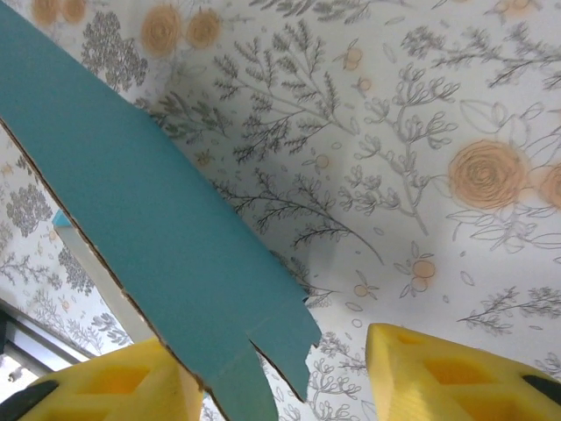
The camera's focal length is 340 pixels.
the depth at point x=387, y=270?
A: 22 centimetres
B: 66 centimetres
C: 38 centimetres
D: 114 centimetres
Answer:
A: 22 centimetres
Now find how far point x=342, y=155 is from point x=182, y=32.
A: 26 centimetres
B: 16 centimetres
C: 67 centimetres
D: 41 centimetres
Answer:
B: 16 centimetres
Identify the one closer to the camera: point x=382, y=367 or point x=205, y=144.
A: point x=205, y=144
B: point x=382, y=367
Answer:
B: point x=382, y=367
Quick one: point x=167, y=13 nearer the lens than point x=342, y=155?
A: Yes
B: No
Answer:
B: No
